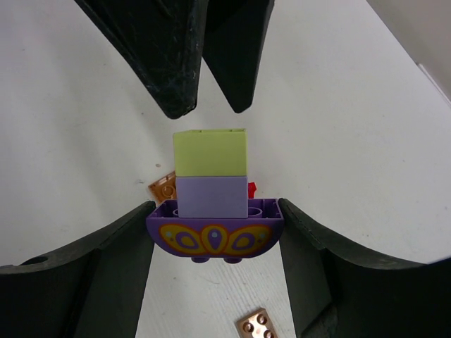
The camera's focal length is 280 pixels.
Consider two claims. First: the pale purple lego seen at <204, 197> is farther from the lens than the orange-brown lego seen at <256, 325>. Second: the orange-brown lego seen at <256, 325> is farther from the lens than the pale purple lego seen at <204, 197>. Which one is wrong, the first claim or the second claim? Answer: the first claim
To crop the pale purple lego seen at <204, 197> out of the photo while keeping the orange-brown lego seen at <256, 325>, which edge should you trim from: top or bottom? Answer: top
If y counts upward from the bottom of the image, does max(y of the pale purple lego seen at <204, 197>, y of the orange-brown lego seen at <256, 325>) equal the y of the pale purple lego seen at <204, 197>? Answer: yes
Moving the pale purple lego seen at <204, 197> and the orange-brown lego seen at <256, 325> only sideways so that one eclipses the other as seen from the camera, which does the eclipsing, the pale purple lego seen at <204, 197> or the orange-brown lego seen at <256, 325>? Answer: the pale purple lego
